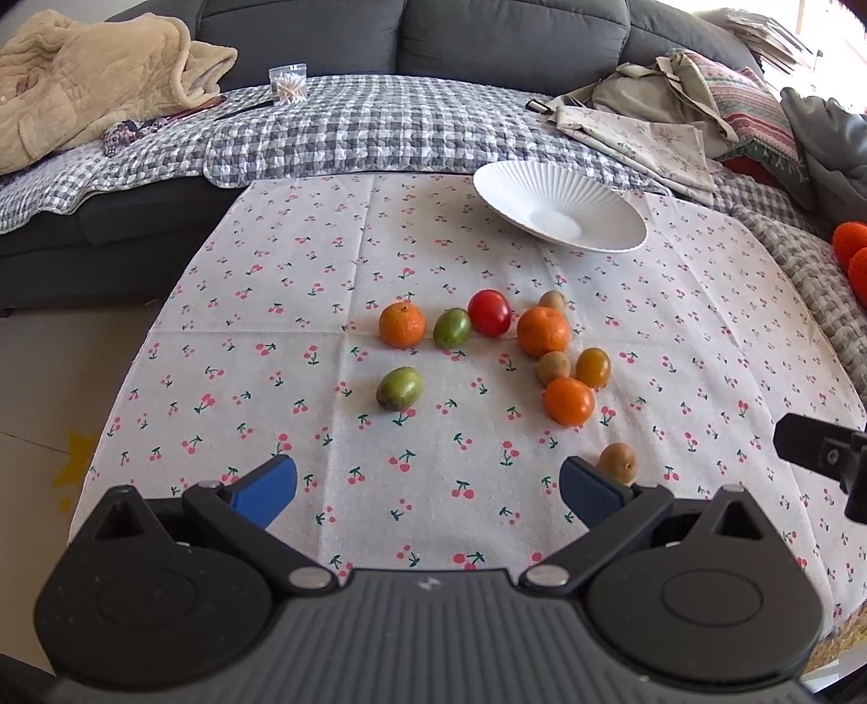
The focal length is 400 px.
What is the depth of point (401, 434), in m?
0.28
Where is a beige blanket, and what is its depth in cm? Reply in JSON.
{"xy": [173, 74], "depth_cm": 64.2}
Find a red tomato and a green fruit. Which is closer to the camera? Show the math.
Red tomato: at (489, 309), depth ≈ 32.3 cm
Green fruit: at (401, 387), depth ≈ 27.5 cm
Compare the depths: 27.5 < 32.3
Closer: green fruit
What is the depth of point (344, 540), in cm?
22.4
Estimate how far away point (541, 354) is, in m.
0.31
